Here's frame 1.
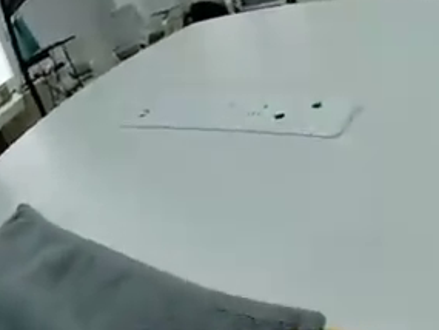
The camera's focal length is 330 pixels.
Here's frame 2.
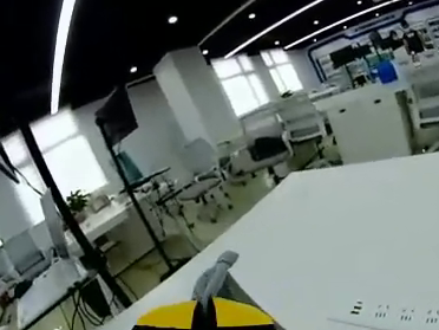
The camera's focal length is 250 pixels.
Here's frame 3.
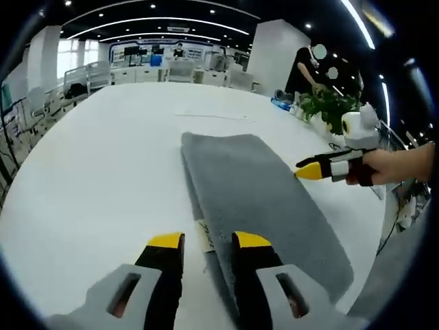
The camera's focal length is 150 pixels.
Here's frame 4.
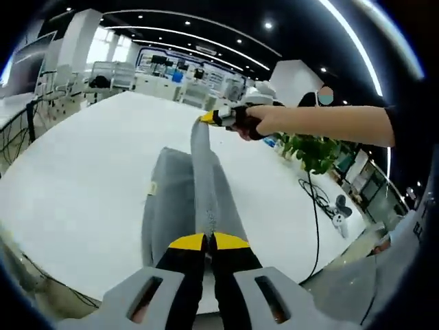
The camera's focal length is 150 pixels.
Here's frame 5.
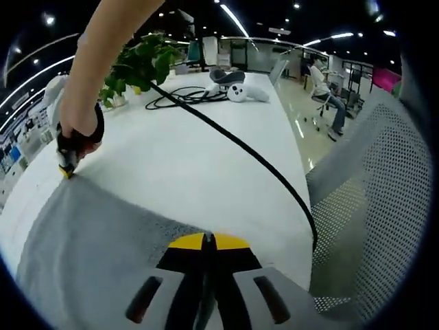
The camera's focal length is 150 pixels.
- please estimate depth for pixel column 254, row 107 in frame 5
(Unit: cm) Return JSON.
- {"result_cm": 38.0}
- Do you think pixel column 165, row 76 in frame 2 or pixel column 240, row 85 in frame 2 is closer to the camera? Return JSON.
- {"result": "pixel column 165, row 76 in frame 2"}
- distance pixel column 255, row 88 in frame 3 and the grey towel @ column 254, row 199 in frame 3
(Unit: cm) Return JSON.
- {"result_cm": 316.3}
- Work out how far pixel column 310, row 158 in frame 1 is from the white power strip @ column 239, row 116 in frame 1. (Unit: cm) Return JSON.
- {"result_cm": 10.7}
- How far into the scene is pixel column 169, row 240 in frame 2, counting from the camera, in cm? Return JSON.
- {"result_cm": 303.9}
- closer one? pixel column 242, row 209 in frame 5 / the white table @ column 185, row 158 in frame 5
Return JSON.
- {"result": "pixel column 242, row 209 in frame 5"}
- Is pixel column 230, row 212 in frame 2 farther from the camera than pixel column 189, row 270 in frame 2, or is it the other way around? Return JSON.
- {"result": "pixel column 230, row 212 in frame 2"}
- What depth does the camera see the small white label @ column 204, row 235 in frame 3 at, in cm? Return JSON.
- {"result_cm": 14.8}
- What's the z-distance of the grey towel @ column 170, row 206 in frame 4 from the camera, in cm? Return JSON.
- {"result_cm": 27.1}
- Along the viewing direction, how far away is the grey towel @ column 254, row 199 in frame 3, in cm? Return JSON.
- {"result_cm": 17.3}
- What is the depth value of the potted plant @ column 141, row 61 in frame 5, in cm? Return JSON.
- {"result_cm": 36.6}
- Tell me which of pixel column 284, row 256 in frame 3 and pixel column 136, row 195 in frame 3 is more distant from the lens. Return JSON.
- {"result": "pixel column 136, row 195 in frame 3"}
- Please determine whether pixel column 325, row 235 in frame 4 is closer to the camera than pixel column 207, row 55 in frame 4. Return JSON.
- {"result": true}
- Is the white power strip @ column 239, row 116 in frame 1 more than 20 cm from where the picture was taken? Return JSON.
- {"result": true}
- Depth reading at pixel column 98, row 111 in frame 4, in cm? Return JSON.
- {"result_cm": 46.0}
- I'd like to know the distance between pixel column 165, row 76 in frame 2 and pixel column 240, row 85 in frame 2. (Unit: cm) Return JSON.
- {"result_cm": 205.8}
